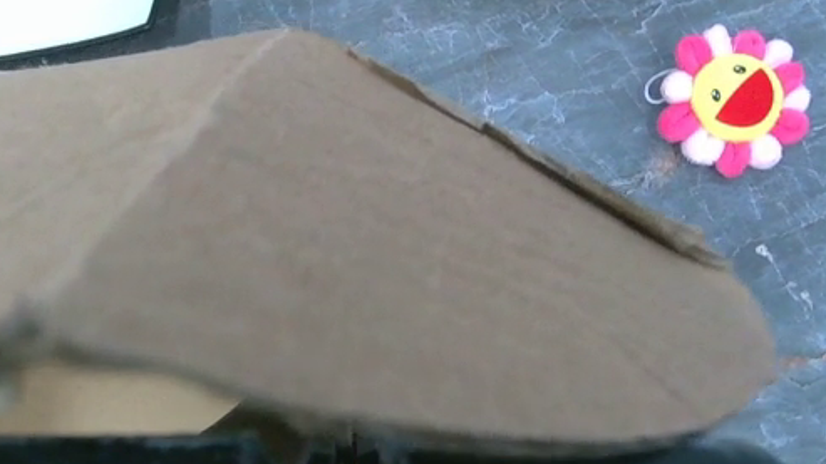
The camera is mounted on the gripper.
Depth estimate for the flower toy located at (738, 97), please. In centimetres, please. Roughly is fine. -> 29
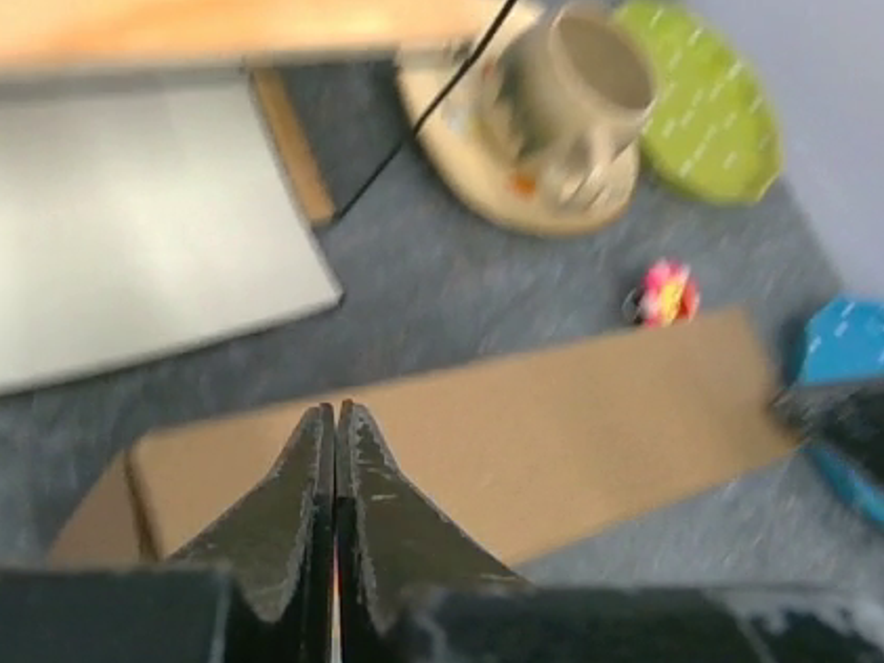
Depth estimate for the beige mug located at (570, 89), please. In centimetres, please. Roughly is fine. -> 49
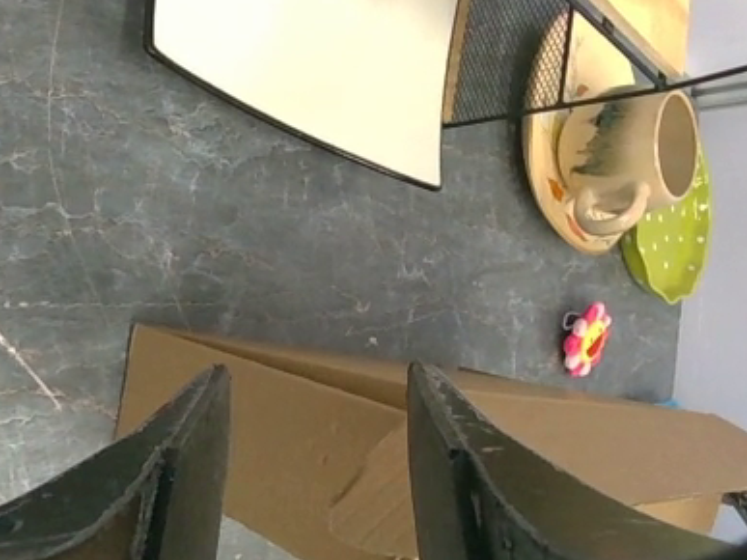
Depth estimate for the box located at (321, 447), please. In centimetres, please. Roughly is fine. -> 25
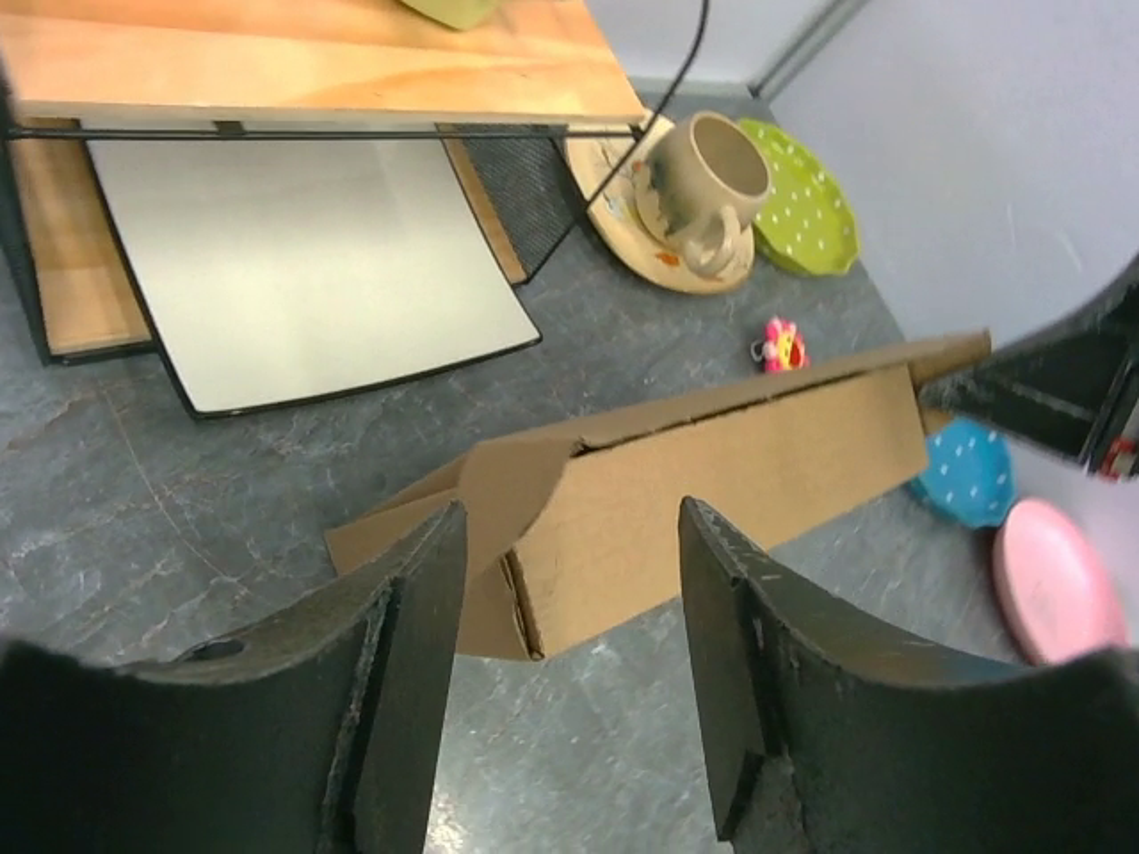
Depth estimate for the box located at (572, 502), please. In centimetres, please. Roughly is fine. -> 24
